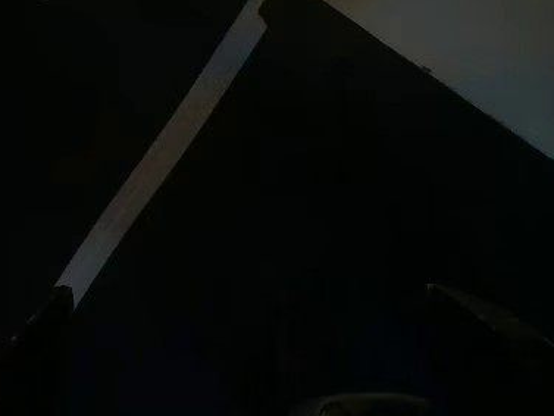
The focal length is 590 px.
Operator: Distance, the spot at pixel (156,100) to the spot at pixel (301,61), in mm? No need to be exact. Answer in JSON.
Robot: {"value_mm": 156}
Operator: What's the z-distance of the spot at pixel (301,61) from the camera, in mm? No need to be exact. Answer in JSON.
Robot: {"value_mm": 627}
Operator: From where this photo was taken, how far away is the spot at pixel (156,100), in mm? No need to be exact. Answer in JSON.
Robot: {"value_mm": 615}
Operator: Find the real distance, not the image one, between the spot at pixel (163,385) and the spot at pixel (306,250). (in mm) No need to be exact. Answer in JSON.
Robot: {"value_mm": 202}
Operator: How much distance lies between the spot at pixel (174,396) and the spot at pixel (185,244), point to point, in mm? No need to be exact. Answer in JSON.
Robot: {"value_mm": 156}
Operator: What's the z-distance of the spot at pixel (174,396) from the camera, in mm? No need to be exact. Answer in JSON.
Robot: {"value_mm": 587}
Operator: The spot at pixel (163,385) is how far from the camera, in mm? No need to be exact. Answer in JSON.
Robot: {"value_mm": 588}
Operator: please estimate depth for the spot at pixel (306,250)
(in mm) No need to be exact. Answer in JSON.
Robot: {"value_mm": 611}
